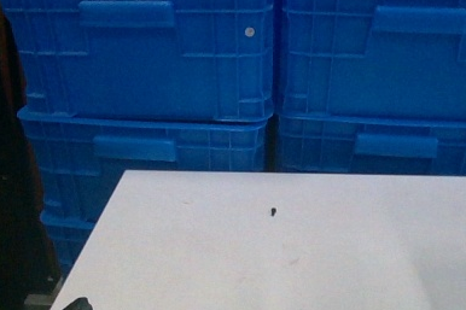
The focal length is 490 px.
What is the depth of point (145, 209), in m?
0.528
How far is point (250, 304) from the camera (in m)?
0.408
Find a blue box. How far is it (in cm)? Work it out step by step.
Pixel: (124, 36)
Edge pixels: (14, 36), (271, 38)
Size in pixels = sqrt((271 - 14)**2 + (38 - 36)**2) = 257 px
True size ~ 29.8 cm
Distance from the camera = focal length * true size / size in pixels = 490 * 29.8 / 257 = 56.8 cm
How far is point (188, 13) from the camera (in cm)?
52.4
